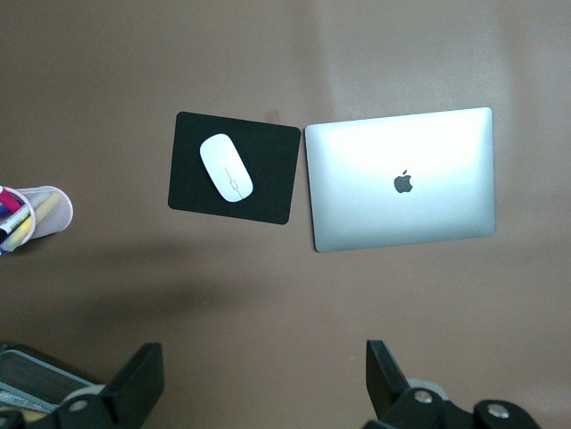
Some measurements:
Prompt: I'd like the real length of the laptop, please. Measure in cm. Digits only.
Response: 30.1

Prompt: Could a parallel gripper set to 10 centimeters close around the laptop?
Response: nope

Prompt: Estimate how far from the lens the marker at (x=6, y=198) is. Measure in cm. Digits only.
Response: 49.2

Prompt: Depth estimate for the laptop, please. Measure in cm. Digits only.
Response: 56.6

